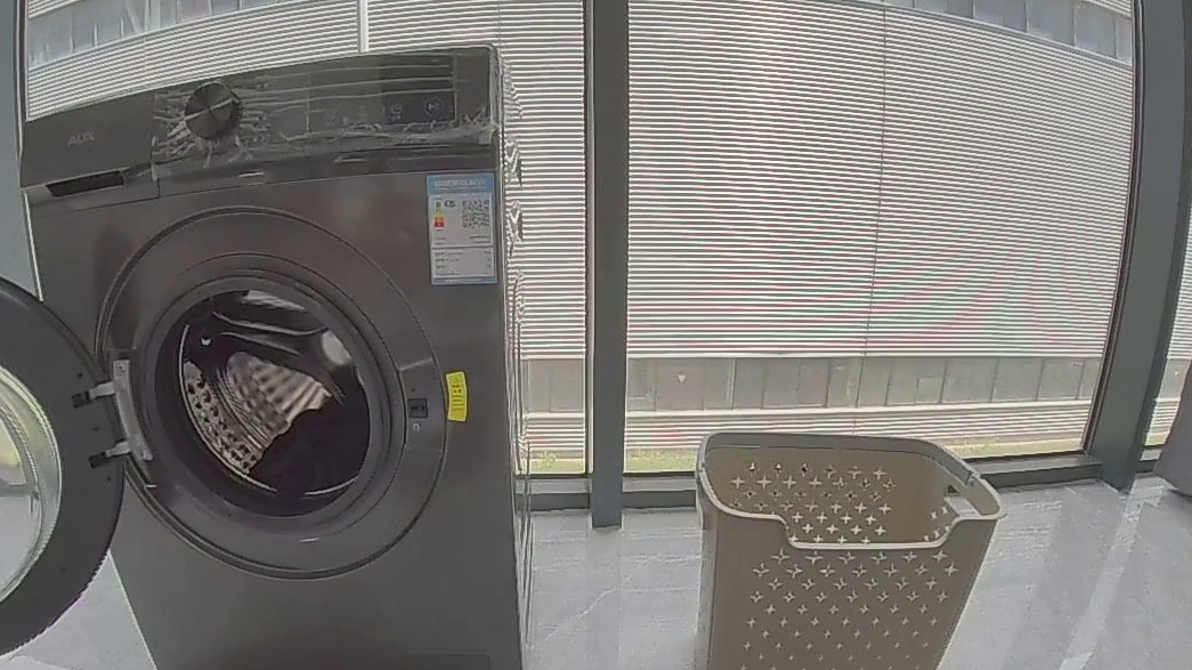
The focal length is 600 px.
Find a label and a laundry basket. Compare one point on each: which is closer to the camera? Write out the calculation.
Label: at (463, 198), depth ≈ 56.4 cm
Laundry basket: at (844, 551), depth ≈ 62.9 cm
Compare the depths: 56.4 < 62.9
Closer: label
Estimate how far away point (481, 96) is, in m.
0.528
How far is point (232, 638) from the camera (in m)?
0.749
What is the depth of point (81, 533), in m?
0.585
